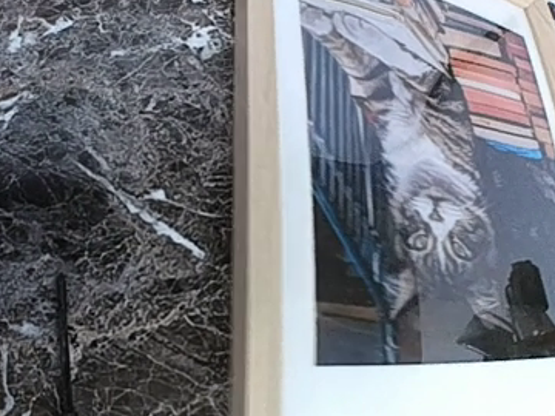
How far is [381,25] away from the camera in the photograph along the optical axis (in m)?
0.388

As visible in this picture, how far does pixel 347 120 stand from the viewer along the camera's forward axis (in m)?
0.340

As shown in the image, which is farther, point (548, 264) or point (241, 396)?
point (548, 264)

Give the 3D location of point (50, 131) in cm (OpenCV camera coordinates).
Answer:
(-12.3, -4.2, 26.7)

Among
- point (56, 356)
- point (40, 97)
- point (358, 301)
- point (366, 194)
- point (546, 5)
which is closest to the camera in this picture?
point (56, 356)

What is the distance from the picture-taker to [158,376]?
0.250m

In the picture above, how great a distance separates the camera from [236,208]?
27.9cm

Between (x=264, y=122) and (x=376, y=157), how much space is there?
86mm

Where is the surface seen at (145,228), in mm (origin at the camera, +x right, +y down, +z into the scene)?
(-69, 11, 272)

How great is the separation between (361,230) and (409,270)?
0.136 ft

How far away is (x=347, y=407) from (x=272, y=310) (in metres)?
0.074

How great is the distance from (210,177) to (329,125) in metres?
0.087

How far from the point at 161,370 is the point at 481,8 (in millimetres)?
428

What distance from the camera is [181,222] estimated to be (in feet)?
0.922

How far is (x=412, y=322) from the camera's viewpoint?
0.314 m

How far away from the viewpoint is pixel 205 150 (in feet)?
0.987

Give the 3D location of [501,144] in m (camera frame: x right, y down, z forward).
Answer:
(0.183, -0.052, 0.403)

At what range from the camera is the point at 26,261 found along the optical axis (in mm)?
241

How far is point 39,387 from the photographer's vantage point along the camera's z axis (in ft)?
0.736

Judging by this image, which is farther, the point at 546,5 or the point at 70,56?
the point at 546,5

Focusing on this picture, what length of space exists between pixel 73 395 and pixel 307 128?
204 millimetres

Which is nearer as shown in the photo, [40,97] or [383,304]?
[40,97]

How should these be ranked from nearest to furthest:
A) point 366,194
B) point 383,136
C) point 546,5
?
point 366,194, point 383,136, point 546,5
